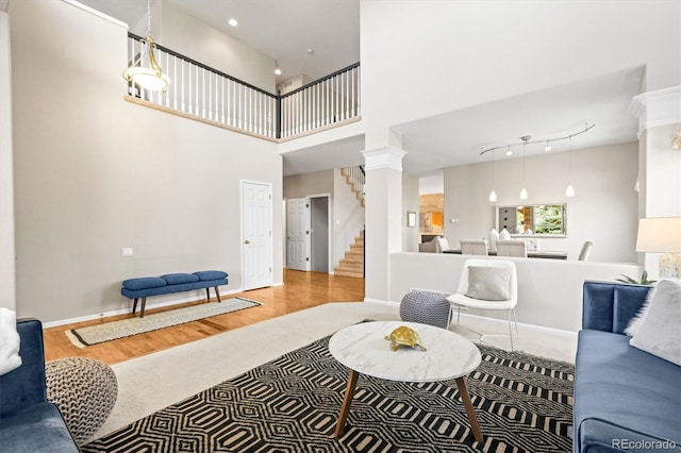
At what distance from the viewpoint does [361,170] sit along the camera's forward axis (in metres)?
8.97

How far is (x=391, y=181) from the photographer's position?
4906mm

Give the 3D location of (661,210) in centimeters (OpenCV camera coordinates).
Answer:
(313, -16, 302)

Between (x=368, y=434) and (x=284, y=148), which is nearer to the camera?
(x=368, y=434)

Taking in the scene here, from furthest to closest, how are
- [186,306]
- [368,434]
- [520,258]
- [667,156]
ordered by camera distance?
[186,306], [520,258], [667,156], [368,434]

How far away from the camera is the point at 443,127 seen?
482 centimetres

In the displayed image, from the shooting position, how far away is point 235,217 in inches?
227

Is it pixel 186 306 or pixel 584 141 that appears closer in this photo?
pixel 186 306

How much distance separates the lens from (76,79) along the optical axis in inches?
159

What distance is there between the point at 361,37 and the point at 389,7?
23.3 inches

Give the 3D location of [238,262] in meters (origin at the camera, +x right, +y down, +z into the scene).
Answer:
(-1.91, 0.67, 5.81)

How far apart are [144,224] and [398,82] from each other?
14.3ft

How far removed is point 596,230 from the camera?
20.4 ft

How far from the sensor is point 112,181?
4.30 meters

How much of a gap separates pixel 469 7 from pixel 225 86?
4335 mm

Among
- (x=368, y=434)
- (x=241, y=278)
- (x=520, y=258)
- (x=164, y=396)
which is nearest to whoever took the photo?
(x=368, y=434)

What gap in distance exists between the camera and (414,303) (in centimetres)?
336

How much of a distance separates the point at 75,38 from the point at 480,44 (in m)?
5.25

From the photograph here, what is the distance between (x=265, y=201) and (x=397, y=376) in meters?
5.20

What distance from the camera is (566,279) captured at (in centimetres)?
355

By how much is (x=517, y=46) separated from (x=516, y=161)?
4004 mm

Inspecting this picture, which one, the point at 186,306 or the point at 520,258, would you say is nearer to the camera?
the point at 520,258

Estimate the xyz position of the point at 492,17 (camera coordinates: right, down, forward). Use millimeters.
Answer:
(1871, -2581, 3818)
